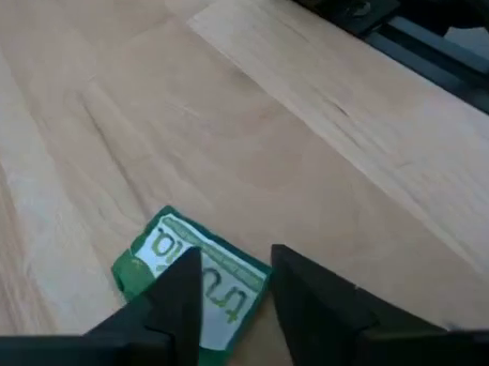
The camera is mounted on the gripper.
(1) Measure the gap from the fingertips to the pale mint-green packet at pixel (235, 273). (Unit: mm)
Solution: 16
